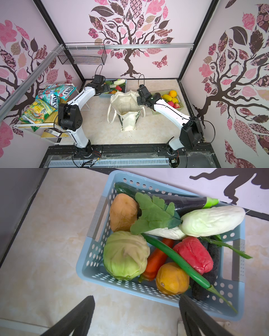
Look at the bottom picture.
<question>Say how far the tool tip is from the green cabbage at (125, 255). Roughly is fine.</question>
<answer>8 centimeters</answer>
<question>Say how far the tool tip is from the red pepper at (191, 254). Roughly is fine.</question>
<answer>15 centimeters</answer>
